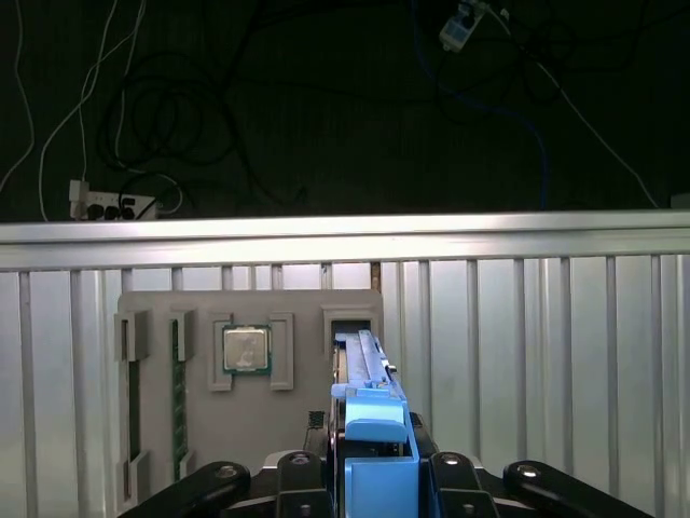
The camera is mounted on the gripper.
Locate the power strip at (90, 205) in 3D relative to the camera. Output x, y, z in centimetres, where the axes are x right, y down, z forward.
(-68.5, -15.9, 113.5)

With axes x right, y down, z forward, give the vector in centimetres that goes from the camera to the processor chip.
(-7.5, 5.9, 32.2)

